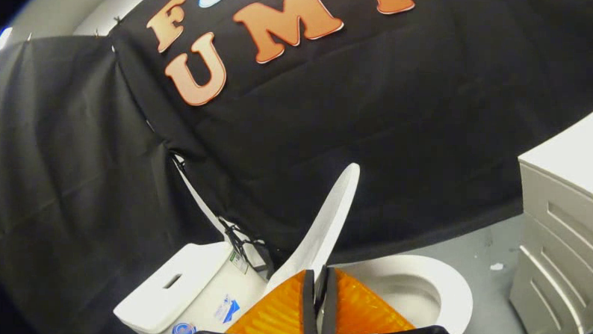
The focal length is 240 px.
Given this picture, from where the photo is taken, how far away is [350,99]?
2.999 feet

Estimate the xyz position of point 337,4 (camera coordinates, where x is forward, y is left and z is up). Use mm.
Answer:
(744, -147, 758)

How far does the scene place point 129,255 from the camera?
2.860ft

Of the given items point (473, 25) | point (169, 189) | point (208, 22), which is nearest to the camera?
point (473, 25)

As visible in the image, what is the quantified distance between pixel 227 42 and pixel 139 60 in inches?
28.48

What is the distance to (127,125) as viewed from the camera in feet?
3.877

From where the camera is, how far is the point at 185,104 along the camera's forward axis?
1188 mm

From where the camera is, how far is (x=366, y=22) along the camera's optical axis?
0.752 metres

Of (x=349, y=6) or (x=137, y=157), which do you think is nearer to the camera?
(x=349, y=6)

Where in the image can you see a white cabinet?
(580,230)

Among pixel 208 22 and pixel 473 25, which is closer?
pixel 473 25

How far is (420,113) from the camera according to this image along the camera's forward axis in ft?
2.789

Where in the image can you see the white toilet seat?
(457, 302)

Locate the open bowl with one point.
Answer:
(405, 294)

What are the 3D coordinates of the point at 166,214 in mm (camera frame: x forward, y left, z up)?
(1230, 761, -315)

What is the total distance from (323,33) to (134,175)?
4.110 ft

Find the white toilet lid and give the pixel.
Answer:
(328, 223)

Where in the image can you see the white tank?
(184,289)

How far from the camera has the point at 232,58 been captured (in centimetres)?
96.7

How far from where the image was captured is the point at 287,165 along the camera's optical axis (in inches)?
44.90

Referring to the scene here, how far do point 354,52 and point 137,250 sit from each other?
1.428 m

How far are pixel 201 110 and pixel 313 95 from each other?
613 mm
